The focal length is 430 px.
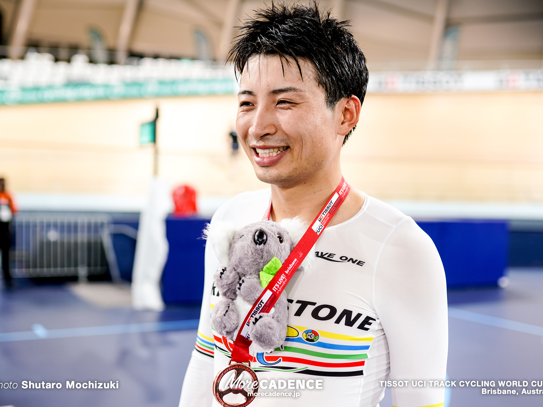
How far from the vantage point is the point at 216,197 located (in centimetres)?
1313

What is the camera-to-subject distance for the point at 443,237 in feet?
24.7

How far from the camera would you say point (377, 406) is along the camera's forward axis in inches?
47.6

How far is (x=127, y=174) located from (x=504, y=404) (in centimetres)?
1115

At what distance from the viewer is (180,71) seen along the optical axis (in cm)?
1686

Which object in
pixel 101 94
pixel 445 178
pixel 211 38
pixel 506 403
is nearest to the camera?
pixel 506 403

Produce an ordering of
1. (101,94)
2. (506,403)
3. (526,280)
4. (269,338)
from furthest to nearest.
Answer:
(101,94) > (526,280) > (506,403) > (269,338)

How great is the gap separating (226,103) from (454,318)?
12803 millimetres

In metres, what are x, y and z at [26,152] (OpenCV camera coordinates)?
(-6.92, -1.45, 12.28)

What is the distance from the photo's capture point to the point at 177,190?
6.54 m

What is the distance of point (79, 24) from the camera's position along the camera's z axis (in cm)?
2055

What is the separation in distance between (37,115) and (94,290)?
12.4 metres

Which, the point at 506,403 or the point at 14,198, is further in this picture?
the point at 14,198

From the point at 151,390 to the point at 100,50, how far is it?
65.8 feet

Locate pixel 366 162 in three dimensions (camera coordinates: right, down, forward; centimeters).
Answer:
(281, -122, 1278)

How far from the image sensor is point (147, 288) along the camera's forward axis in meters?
5.86

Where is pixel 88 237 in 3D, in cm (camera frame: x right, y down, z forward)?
(-338, 63, 802)

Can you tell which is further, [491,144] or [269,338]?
[491,144]

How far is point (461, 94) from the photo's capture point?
15.8 m

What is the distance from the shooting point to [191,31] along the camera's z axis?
21111 millimetres

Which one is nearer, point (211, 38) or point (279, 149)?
point (279, 149)

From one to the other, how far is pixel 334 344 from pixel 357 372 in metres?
0.10

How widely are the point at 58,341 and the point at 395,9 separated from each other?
1985 centimetres
